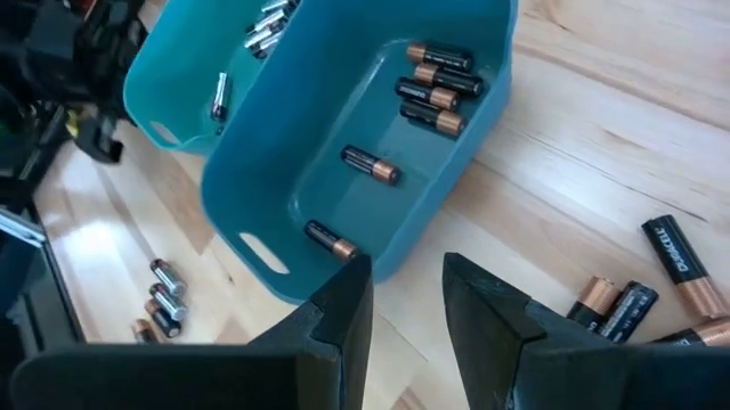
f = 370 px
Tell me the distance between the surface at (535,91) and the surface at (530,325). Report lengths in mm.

211 mm

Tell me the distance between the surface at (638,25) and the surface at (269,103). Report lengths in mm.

234 mm

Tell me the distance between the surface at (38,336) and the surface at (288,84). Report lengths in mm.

508 mm

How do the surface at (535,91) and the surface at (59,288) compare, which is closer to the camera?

the surface at (535,91)

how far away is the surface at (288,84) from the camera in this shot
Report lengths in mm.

262 mm

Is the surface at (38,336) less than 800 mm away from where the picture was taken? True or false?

true

